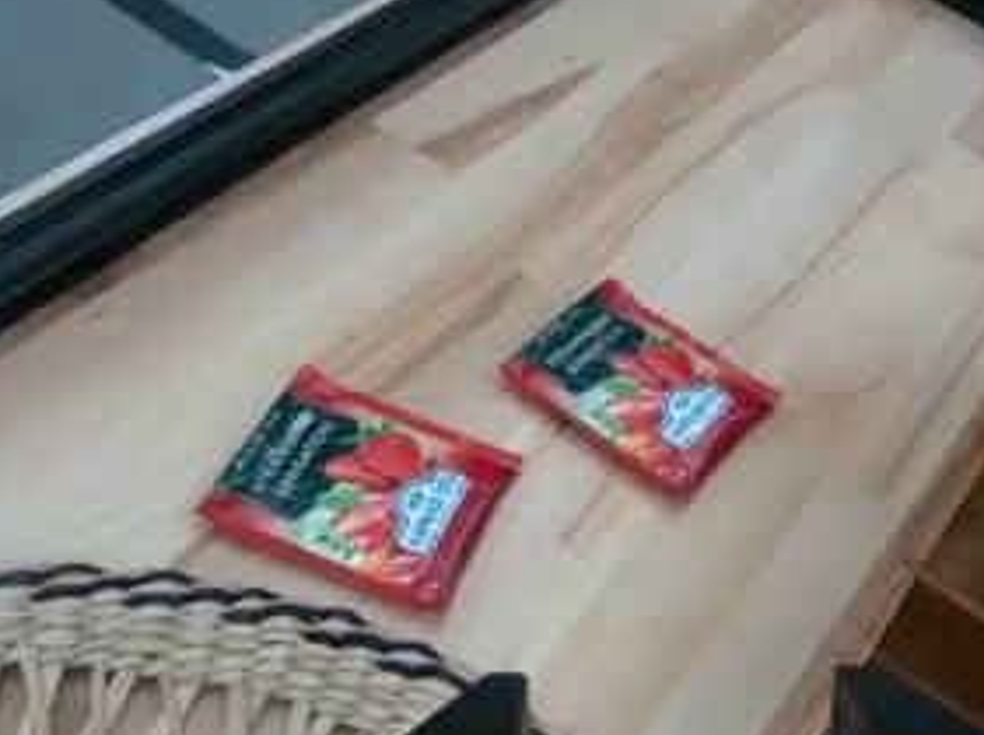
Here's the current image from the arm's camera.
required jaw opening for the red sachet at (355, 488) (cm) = 7
